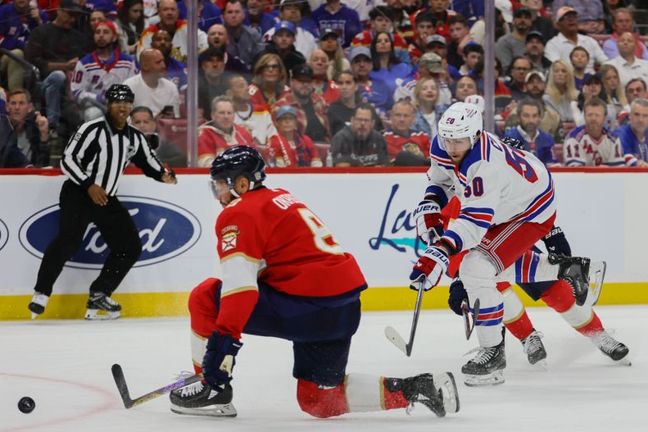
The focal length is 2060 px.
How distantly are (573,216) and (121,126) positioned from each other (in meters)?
3.15

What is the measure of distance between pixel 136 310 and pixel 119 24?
1.82m

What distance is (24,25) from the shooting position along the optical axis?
42.0ft

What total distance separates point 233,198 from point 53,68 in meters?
6.28

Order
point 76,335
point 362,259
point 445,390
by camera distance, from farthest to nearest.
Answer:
point 362,259, point 76,335, point 445,390

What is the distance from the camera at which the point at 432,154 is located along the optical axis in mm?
9164

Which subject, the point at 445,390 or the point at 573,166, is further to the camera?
the point at 573,166

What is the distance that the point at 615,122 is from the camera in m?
14.6

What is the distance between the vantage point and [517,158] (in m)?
8.70

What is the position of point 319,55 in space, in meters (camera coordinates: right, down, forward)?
(-0.03, -1.07, 13.70)

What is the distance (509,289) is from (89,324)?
3.61m

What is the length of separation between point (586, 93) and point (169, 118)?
3209 millimetres

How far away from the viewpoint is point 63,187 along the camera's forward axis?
41.0ft

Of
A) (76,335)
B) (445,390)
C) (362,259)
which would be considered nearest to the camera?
(445,390)

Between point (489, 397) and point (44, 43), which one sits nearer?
point (489, 397)

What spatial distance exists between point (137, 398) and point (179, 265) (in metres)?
5.63

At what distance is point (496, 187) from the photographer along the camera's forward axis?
27.1 feet

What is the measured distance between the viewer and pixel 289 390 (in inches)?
322

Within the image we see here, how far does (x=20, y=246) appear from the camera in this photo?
12530 millimetres

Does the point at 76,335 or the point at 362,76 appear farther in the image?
the point at 362,76

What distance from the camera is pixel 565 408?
24.4ft

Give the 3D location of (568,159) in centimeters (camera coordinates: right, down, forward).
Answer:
(167, -39, 1413)

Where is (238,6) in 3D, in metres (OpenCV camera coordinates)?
(-0.55, -1.35, 13.31)
